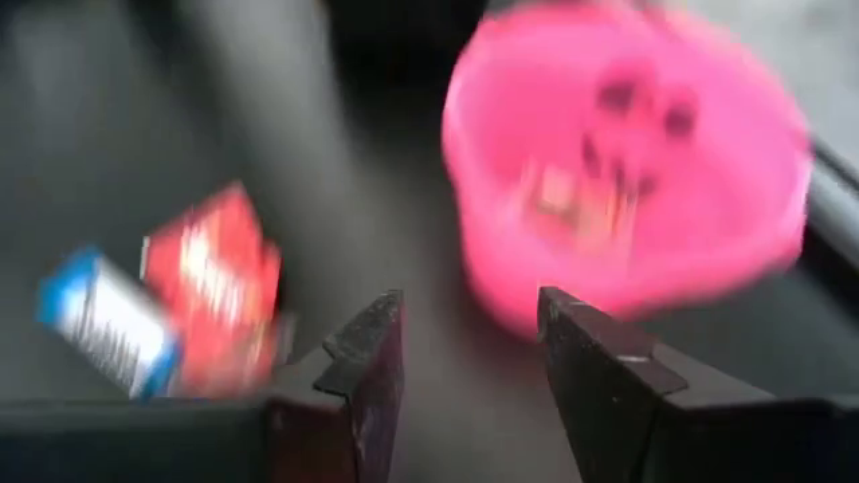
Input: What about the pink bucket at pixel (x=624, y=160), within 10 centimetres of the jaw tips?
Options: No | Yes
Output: No
